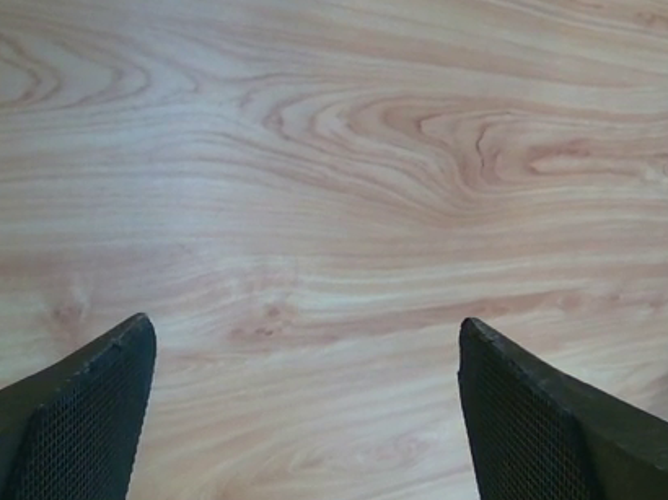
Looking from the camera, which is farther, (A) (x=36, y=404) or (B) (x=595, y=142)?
(B) (x=595, y=142)

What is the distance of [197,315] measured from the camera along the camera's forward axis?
27.6cm

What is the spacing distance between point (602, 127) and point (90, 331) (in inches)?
11.29

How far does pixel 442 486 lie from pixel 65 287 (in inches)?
12.71

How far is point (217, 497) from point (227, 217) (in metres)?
0.17

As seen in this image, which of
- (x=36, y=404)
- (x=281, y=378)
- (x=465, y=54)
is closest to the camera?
(x=36, y=404)

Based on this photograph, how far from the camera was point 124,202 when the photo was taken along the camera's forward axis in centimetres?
23.4

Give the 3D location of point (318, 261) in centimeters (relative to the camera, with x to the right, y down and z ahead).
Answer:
(-0.8, 0.5, 29.6)

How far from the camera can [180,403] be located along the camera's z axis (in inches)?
11.58

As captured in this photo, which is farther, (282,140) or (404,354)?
(404,354)

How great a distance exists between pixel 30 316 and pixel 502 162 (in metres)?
0.23

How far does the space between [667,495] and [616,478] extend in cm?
1.0

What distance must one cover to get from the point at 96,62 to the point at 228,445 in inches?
7.97

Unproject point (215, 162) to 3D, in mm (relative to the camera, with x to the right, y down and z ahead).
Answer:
(-46, -34, 245)

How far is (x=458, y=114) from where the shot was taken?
29.8 centimetres

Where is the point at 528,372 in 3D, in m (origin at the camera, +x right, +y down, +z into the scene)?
(0.032, 0.020, 0.107)

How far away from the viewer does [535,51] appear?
0.30 metres

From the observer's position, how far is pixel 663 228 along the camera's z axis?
0.44 meters

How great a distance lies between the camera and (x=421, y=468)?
43.1 cm

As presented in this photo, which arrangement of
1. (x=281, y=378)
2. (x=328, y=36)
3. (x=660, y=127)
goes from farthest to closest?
(x=660, y=127) > (x=281, y=378) > (x=328, y=36)

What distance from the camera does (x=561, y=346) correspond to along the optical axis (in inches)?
17.68

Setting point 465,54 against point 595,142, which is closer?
point 465,54

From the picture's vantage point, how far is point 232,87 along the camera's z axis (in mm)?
234
